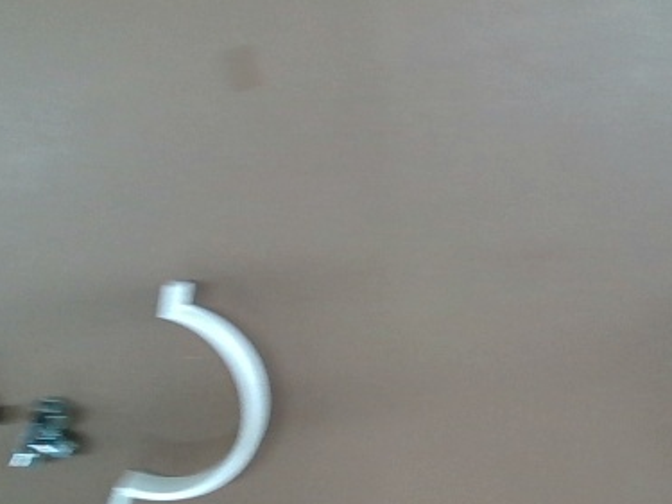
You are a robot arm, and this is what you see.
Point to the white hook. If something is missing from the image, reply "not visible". 257,400
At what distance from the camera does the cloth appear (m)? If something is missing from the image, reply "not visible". not visible
